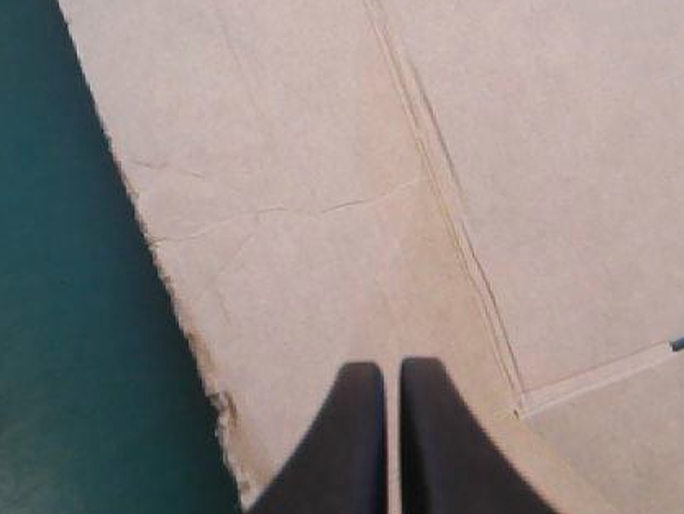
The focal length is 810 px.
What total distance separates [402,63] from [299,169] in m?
0.05

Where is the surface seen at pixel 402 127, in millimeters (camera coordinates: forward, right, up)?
(281, 21, 46)

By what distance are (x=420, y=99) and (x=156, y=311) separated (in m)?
0.12

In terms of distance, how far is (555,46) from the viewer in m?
0.29

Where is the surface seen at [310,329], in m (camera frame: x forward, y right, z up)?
(0.277, -0.010, -0.024)

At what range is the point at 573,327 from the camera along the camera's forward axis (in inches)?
11.10

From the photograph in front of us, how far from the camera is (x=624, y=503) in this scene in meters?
0.28

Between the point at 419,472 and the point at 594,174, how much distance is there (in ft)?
0.72

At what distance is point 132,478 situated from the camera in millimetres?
271

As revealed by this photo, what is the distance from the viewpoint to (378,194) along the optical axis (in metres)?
0.28

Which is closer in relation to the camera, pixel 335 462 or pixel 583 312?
pixel 335 462

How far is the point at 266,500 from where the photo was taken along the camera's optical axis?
0.272 ft

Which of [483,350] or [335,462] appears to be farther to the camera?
[483,350]

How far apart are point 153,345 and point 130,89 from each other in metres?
0.09

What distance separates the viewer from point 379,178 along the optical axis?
0.28m

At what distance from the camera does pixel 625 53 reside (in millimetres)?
287

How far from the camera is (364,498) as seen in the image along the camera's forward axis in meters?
0.08

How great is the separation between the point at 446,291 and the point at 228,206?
80 mm

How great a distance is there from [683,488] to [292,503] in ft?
0.79

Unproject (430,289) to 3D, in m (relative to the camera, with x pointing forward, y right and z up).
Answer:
(0.280, 0.031, -0.011)
